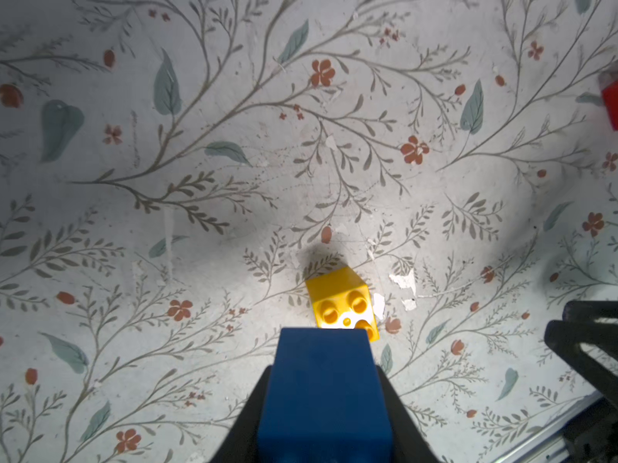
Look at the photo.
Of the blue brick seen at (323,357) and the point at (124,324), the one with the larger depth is the point at (124,324).
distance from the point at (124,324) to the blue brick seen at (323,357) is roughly 0.14 m
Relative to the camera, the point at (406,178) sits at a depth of 0.17 m.
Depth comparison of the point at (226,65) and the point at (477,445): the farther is the point at (477,445).
